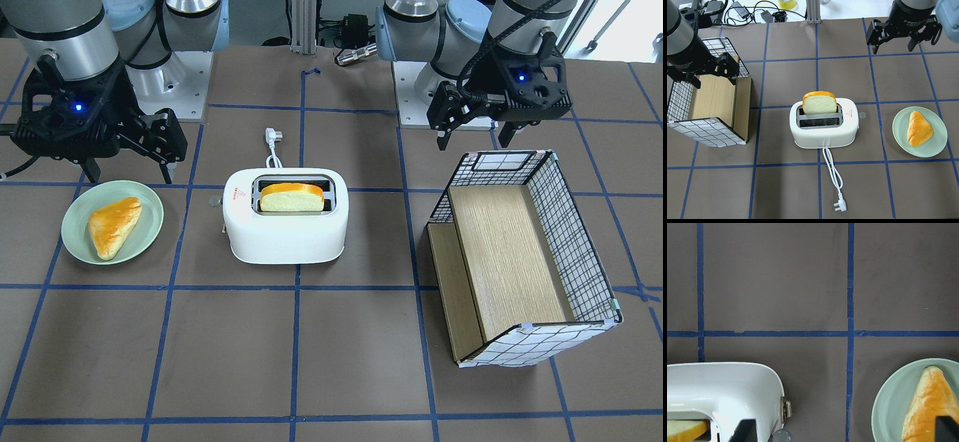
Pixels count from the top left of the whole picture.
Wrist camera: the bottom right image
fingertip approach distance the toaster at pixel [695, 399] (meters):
0.16
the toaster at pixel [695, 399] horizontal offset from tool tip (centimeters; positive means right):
-15
